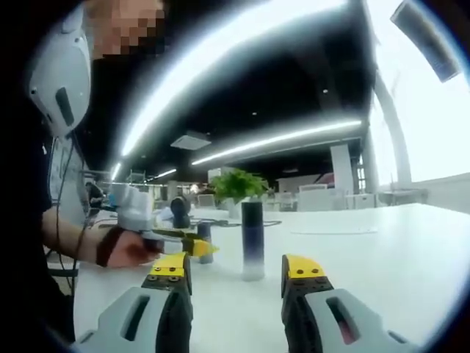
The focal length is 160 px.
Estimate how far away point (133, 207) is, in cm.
20.2
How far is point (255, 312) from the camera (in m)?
0.129
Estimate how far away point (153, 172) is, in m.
4.717
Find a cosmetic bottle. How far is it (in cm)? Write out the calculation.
Pixel: (252, 240)
Edges: (242, 240), (264, 240)
Size in the image = 264 − 242 = 22 px
Physical size ≈ 3.1 cm
Distance from the camera = focal length × physical size / size in the image = 160 × 3.1 / 22 = 22.5 cm
